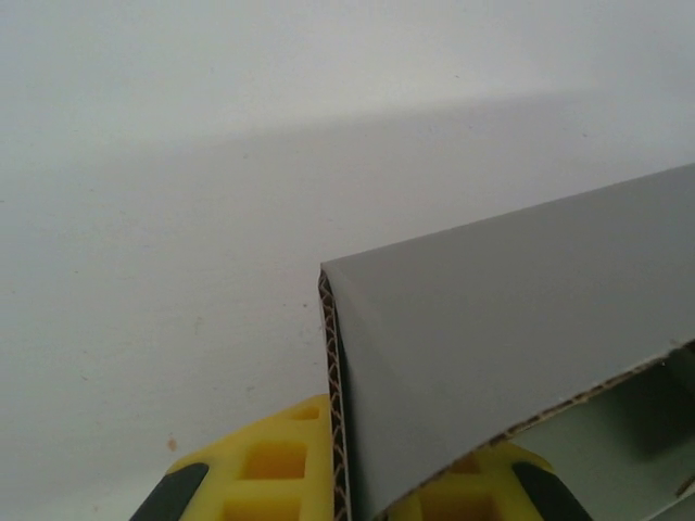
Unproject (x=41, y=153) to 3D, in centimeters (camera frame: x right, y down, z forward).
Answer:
(-10.3, -3.6, 14.3)

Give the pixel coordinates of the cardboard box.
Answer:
(510, 347)

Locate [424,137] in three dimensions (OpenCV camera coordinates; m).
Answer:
(0.034, -0.052, 0.181)

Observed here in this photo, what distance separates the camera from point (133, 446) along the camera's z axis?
125 mm

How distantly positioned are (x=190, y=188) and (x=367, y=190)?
0.216ft

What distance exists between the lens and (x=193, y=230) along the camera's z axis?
0.484ft

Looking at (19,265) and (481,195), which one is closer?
(19,265)

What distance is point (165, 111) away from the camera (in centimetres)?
15.7

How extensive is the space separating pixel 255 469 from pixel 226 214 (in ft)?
0.34

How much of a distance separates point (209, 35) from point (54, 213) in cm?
9.2

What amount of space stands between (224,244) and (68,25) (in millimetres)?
104

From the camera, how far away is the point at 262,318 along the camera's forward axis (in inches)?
5.69

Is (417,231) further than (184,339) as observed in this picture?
Yes

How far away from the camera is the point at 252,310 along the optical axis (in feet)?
0.47

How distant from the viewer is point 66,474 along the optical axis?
120 millimetres

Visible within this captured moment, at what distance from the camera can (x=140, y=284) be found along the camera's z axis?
0.455ft

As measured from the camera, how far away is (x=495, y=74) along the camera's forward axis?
0.20m
